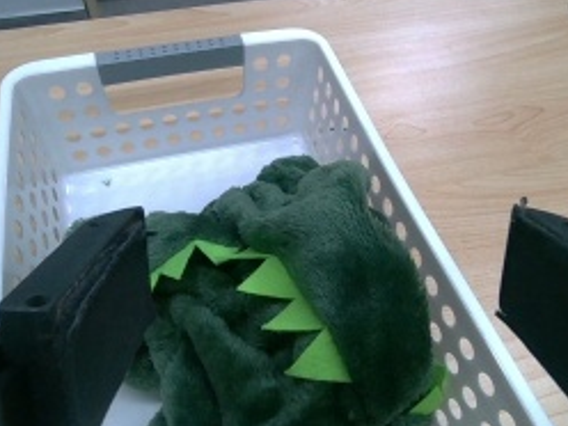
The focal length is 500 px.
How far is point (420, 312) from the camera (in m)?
0.146
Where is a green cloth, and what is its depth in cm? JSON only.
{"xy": [248, 424], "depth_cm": 15.5}
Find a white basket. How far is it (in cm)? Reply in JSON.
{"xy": [90, 159], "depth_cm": 29.9}
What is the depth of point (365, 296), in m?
0.142
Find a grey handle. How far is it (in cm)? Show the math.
Location: (191, 56)
Opposite edges: (100, 69), (243, 49)
Span in the image = √((243 − 100)² + (69 − 49)²) = 144 px
True span ≈ 7.7 cm
Distance from the camera = focal length × true span / span in the image = 500 × 7.7 / 144 = 26.7 cm
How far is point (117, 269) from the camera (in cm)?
8.1
